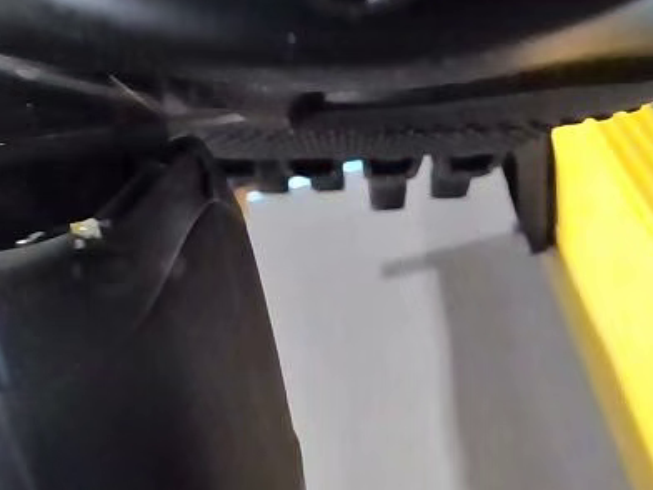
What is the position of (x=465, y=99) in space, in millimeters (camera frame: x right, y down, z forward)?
(18, -19, 66)

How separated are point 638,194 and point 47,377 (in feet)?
1.034

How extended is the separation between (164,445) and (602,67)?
0.228 ft

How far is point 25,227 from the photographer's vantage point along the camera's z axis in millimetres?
73

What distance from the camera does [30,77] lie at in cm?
6.6

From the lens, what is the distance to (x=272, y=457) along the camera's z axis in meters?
0.081

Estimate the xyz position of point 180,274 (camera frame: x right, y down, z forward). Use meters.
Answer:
(-0.018, 0.004, 0.061)

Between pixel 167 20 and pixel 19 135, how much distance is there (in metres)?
0.033

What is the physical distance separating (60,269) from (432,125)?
52 millimetres

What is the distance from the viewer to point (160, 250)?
0.059m

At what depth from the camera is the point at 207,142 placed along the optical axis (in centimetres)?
8.2

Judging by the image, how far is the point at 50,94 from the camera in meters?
0.067

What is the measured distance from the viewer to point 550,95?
0.065 m

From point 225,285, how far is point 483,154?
0.157 ft

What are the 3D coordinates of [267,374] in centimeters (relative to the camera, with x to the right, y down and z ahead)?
(-1.0, 2.1, 8.3)

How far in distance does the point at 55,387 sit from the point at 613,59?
73mm

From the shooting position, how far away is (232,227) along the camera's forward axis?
0.076 meters

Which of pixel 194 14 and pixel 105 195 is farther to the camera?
pixel 105 195

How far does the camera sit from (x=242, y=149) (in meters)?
0.087

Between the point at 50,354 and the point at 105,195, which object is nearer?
the point at 50,354
